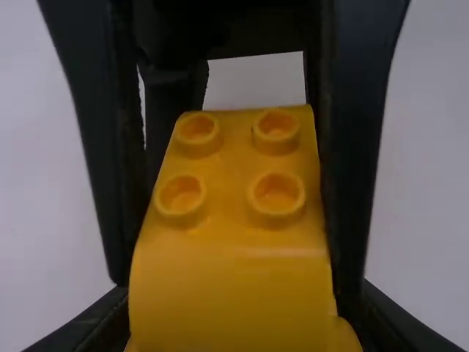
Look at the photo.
Distance from the claw tips to the yellow blocks near (x=234, y=242) is estimated at 53 mm.
